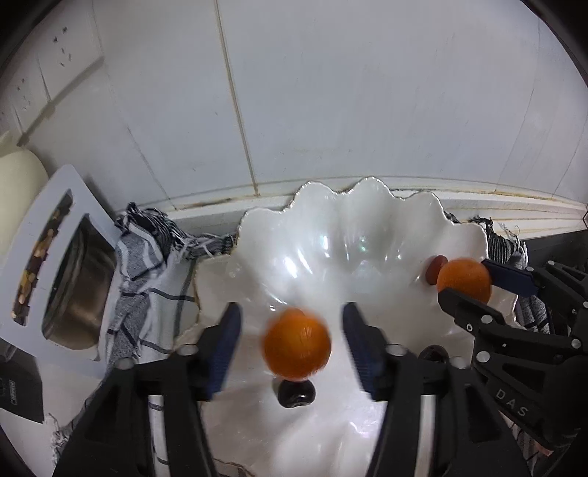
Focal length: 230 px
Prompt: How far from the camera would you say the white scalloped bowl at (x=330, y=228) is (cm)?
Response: Maybe 21.4cm.

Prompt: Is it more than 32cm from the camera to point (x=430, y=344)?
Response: No.

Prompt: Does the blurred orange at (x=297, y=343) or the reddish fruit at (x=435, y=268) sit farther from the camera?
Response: The reddish fruit.

